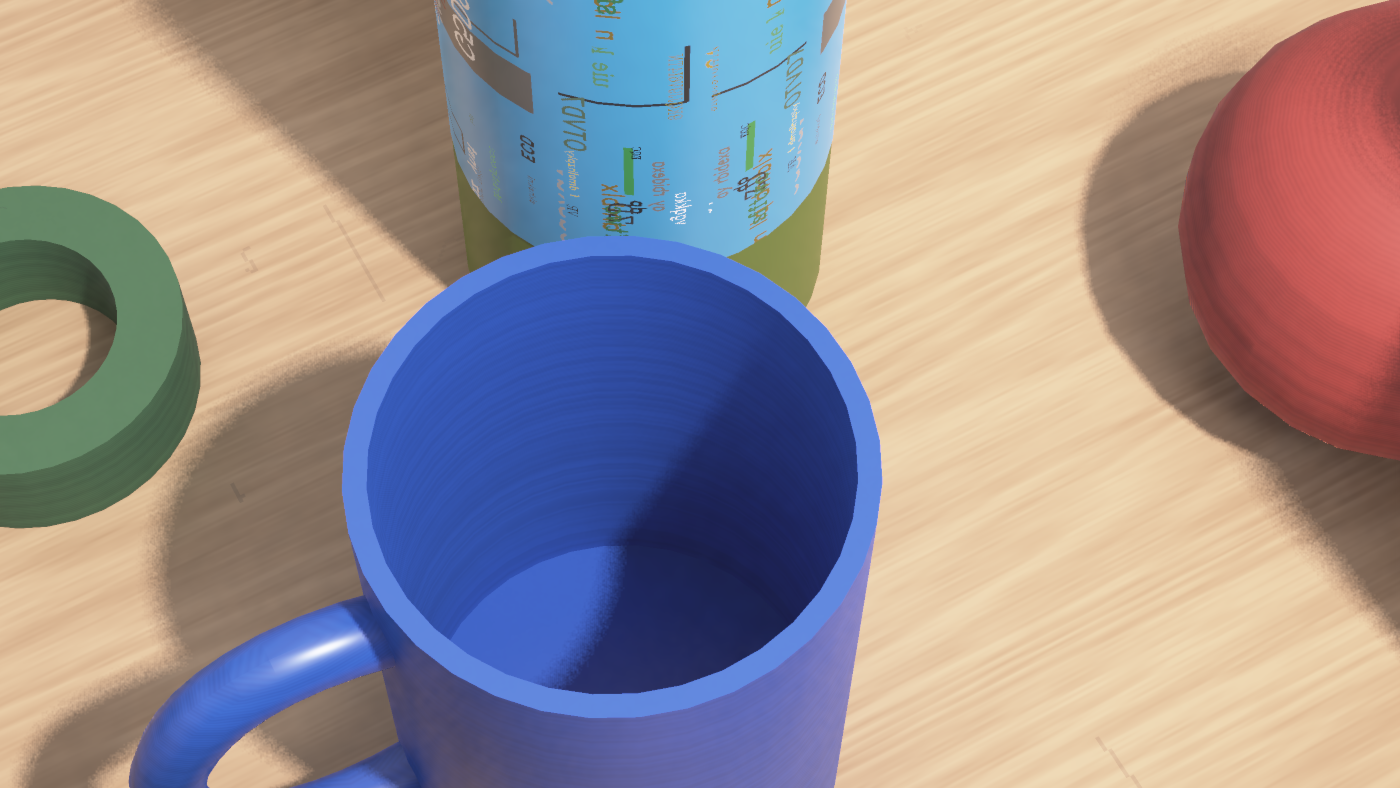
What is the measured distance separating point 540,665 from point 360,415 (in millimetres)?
90

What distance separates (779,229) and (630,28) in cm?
6.8

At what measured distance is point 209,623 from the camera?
0.419 metres

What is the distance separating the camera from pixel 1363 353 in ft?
1.282

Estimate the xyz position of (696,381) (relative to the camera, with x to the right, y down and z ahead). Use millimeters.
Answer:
(0, -2, 370)

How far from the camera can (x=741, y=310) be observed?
34.8 centimetres

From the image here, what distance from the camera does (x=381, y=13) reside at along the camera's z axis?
1.559 ft

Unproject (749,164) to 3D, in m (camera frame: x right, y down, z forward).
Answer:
(0.007, -0.033, 0.386)

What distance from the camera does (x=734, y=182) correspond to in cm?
38.8

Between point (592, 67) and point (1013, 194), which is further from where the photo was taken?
point (1013, 194)

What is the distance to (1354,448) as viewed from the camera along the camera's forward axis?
41.2 centimetres

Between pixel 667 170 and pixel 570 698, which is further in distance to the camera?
pixel 667 170

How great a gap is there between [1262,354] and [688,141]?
0.314 ft

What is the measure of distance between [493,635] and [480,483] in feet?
0.125

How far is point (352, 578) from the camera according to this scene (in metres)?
0.423

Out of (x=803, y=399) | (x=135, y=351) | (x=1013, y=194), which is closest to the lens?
(x=803, y=399)

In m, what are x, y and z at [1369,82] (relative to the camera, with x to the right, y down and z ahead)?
(0.098, -0.046, 0.392)

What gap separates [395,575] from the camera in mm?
364

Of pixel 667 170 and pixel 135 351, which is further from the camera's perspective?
pixel 135 351

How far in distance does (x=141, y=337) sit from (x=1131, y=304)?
0.534 ft

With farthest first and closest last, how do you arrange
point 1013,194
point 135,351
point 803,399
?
point 1013,194 → point 135,351 → point 803,399

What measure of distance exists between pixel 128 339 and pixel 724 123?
0.109 metres

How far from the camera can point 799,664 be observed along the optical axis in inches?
12.75
